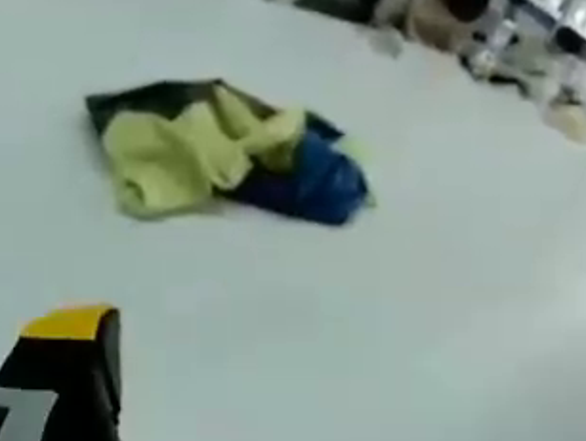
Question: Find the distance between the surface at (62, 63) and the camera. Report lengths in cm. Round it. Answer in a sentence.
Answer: The surface at (62, 63) has a depth from the camera of 42 centimeters.

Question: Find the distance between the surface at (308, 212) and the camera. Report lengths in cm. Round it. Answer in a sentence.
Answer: The surface at (308, 212) has a depth from the camera of 35 centimeters.

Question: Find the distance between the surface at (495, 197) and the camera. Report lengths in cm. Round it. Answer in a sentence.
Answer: The surface at (495, 197) has a depth from the camera of 51 centimeters.

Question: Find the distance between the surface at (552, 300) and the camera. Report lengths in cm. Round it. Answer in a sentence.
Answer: The surface at (552, 300) has a depth from the camera of 36 centimeters.

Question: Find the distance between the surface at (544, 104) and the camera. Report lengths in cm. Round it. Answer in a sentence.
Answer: The surface at (544, 104) has a depth from the camera of 118 centimeters.

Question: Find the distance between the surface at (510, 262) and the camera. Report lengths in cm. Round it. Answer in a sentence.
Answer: The surface at (510, 262) has a depth from the camera of 40 centimeters.

